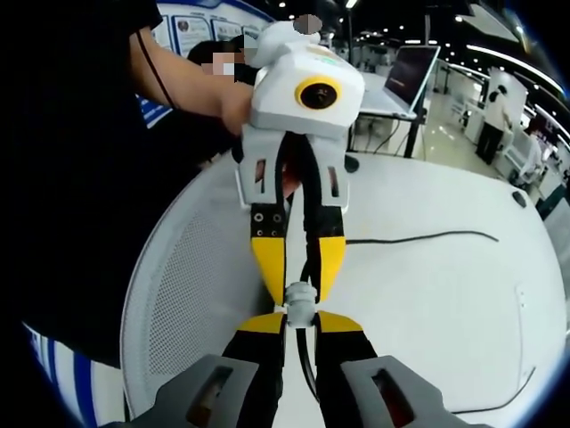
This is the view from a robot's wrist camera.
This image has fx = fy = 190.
The distance from the camera to the point at (160, 299) comes out to 16.7 centimeters.
Comparing the point at (452, 174) and the point at (372, 236), the smaller distance from the camera belongs to the point at (372, 236).
The distance between the lens and the point at (393, 143) is 174.9 centimeters.
